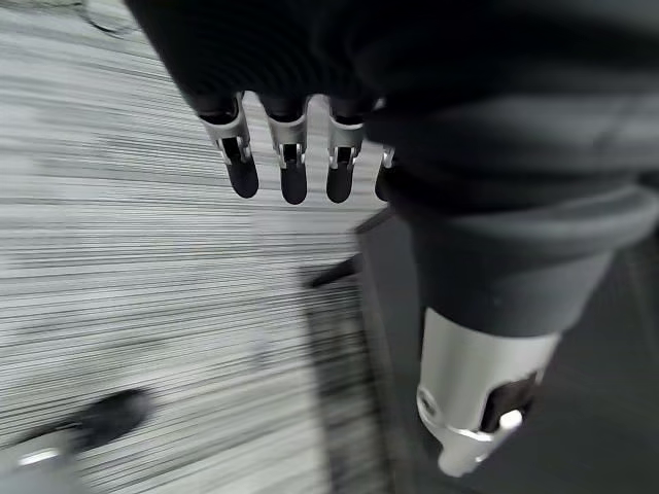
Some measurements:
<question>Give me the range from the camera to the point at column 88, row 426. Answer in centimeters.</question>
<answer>48.7</answer>
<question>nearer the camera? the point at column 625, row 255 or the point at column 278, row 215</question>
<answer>point at column 625, row 255</answer>
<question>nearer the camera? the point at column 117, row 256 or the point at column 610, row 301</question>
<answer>point at column 610, row 301</answer>
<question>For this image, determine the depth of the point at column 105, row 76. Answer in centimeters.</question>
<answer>63.3</answer>
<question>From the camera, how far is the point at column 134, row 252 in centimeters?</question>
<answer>58.2</answer>
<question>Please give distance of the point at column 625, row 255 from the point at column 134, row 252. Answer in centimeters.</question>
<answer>68.1</answer>
